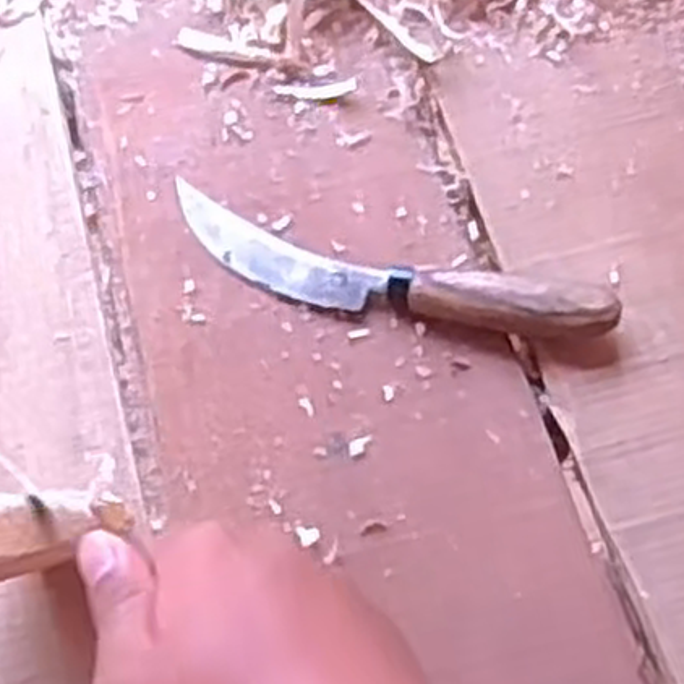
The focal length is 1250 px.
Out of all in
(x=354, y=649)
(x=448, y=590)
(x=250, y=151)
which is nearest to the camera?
(x=354, y=649)

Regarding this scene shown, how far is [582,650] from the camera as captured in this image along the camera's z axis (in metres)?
0.529

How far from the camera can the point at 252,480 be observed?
54.7cm

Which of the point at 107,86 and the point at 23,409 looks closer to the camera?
the point at 23,409

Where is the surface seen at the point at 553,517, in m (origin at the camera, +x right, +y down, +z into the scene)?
(0.089, 0.073, 0.548)

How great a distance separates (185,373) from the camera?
56.6cm

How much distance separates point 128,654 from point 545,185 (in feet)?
1.094

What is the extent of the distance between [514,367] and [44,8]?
0.996ft

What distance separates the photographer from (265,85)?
62.5cm

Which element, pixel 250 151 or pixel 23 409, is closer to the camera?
pixel 23 409

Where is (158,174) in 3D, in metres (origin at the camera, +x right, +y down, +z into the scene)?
(-0.090, -0.082, 0.603)

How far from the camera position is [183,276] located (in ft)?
1.912

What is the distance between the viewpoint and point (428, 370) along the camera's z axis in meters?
0.569

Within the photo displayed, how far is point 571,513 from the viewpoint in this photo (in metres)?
0.549

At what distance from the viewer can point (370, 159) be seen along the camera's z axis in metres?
0.612

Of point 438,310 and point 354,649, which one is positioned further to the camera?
point 438,310

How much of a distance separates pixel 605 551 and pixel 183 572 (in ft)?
0.750

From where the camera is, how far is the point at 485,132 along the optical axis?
61.6 centimetres

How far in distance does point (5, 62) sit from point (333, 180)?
0.180m

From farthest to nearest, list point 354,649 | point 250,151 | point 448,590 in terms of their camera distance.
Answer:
point 250,151, point 448,590, point 354,649

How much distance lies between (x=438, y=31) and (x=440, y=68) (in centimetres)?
2.0

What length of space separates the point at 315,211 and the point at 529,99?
4.85 inches

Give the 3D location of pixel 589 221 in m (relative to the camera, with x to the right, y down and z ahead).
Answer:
(0.117, -0.058, 0.601)
